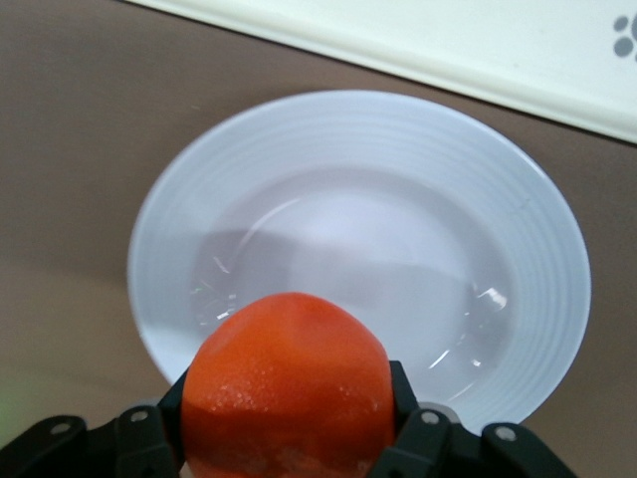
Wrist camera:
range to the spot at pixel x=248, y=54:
16.8 cm.
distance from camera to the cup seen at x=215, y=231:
No cup visible.
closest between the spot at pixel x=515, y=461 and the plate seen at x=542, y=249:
The spot at pixel x=515, y=461.
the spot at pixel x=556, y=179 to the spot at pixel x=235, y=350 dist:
16.0 cm.
